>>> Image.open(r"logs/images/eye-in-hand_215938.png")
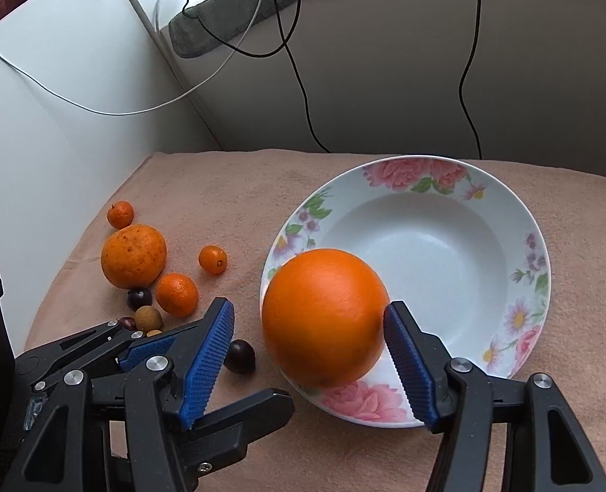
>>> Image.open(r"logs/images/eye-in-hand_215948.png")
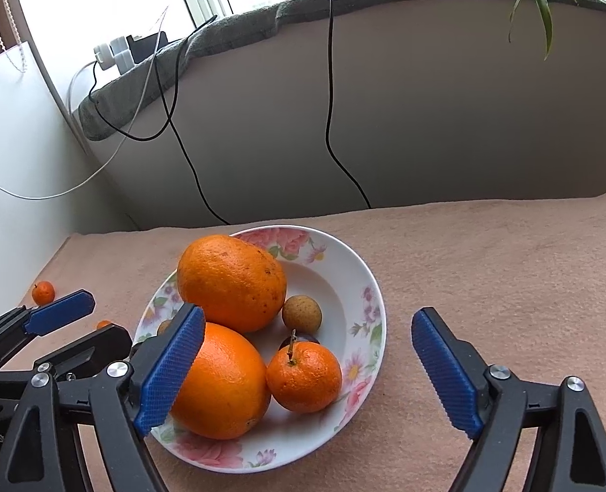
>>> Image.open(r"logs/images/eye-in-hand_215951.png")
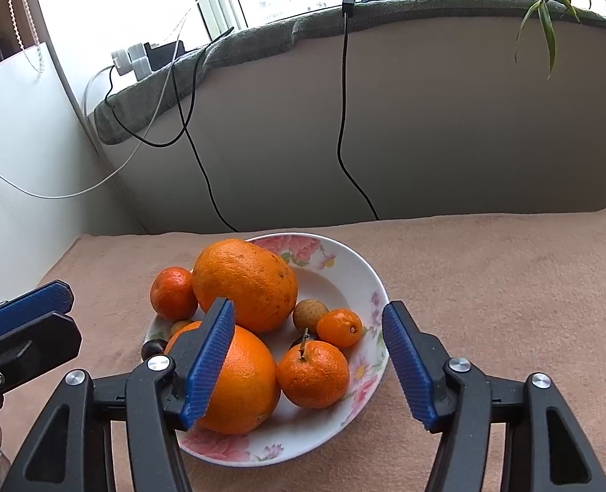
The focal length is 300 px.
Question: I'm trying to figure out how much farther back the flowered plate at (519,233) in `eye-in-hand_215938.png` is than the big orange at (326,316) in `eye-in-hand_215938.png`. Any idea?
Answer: 0.034 m.

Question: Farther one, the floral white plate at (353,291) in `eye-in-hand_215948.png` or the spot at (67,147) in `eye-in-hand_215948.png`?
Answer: The spot at (67,147) in `eye-in-hand_215948.png`.

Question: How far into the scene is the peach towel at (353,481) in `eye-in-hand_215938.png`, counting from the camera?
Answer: 0.128 m.

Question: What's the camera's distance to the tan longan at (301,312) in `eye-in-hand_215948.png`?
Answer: 0.182 m.

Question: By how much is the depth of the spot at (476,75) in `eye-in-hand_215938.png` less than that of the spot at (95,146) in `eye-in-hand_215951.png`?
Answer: 0.216 m.

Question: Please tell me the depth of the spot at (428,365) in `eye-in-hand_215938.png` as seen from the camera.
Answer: 0.077 m.

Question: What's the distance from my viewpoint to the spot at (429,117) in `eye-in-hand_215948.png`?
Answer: 0.310 m.

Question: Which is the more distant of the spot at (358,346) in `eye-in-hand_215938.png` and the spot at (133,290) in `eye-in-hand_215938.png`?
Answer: The spot at (133,290) in `eye-in-hand_215938.png`.

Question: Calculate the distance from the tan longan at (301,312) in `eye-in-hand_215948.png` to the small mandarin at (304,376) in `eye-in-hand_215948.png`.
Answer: 0.057 m.

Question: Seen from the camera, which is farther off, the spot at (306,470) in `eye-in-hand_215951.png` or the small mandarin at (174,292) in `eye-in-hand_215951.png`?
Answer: The small mandarin at (174,292) in `eye-in-hand_215951.png`.

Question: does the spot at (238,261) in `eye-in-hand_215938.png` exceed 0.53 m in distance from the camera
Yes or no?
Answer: No.

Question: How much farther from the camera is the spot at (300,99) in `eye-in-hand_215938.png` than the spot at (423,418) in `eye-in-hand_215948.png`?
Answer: 0.275 m.

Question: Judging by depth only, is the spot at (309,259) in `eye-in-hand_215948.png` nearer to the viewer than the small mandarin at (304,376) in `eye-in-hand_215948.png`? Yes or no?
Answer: No.

